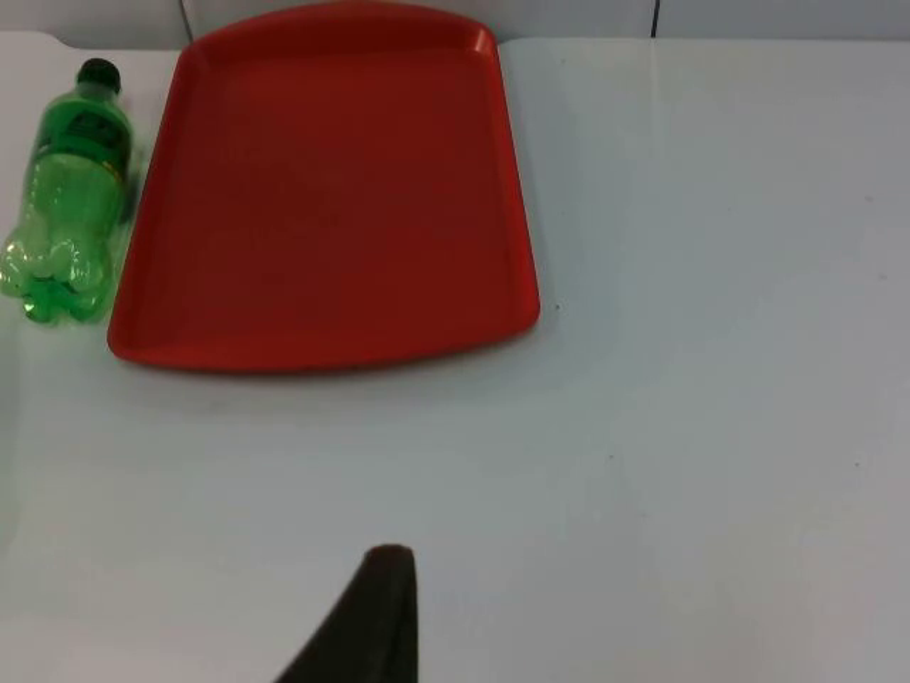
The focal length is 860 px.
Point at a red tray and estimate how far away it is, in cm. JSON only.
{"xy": [330, 224], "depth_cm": 58.1}
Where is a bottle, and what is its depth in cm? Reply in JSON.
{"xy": [54, 256], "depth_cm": 50.8}
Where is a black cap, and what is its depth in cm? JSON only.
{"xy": [100, 71], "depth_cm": 64.5}
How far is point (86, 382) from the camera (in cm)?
50.3
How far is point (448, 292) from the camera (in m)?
0.54
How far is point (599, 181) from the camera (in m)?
0.60
